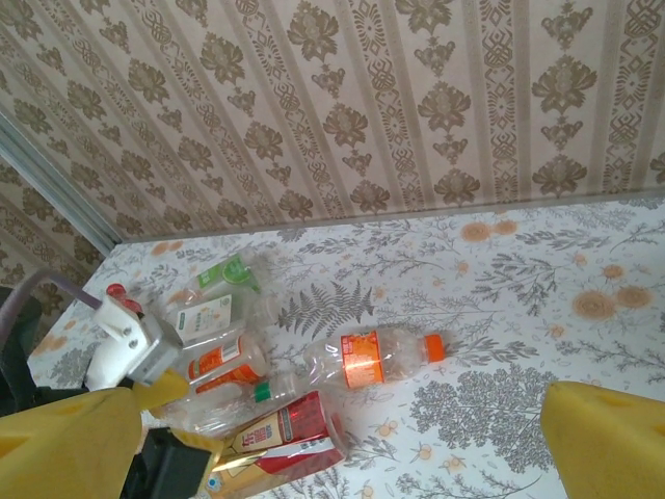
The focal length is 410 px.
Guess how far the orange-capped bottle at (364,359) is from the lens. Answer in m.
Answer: Around 0.442 m.
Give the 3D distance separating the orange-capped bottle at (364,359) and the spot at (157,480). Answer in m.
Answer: Around 0.226 m.
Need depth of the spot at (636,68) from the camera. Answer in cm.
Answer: Around 45.4 cm.
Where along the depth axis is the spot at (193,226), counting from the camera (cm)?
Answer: Around 85.5 cm.
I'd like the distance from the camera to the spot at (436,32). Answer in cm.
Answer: Around 47.6 cm.
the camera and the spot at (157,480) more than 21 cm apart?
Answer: Yes.
